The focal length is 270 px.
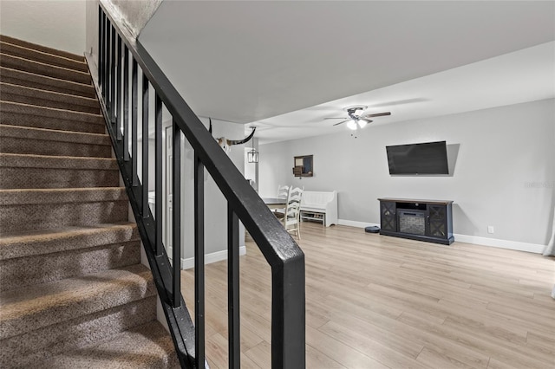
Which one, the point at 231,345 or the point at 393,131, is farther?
the point at 393,131

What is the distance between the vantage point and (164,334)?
106cm

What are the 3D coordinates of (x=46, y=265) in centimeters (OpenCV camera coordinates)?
(-97, 34, 113)

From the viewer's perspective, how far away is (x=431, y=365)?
180 centimetres

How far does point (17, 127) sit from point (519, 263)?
560cm

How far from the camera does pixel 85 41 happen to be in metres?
4.07

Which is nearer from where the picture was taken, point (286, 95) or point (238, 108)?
point (286, 95)

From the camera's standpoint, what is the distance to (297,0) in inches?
54.9

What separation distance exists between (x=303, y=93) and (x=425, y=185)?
3.93 meters

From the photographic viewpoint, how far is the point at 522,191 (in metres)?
4.37

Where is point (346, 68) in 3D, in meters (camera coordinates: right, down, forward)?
(0.56, -0.94, 2.21)

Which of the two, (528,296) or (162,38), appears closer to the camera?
(162,38)

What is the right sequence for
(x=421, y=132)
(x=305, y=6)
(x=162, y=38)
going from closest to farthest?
(x=305, y=6) < (x=162, y=38) < (x=421, y=132)

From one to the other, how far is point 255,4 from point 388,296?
2842mm

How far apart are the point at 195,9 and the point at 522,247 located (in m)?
5.67

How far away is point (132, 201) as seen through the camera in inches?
57.2

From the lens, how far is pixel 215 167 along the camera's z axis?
694mm

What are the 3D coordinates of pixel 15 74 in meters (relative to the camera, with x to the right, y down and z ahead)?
(-2.02, -0.85, 2.09)

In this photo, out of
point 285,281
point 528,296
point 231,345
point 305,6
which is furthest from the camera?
point 528,296

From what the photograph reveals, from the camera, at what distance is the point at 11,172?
1386mm

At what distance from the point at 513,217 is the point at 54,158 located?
5973 mm

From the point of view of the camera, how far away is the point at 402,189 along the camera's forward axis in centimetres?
579

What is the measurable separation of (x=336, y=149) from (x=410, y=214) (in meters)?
2.52
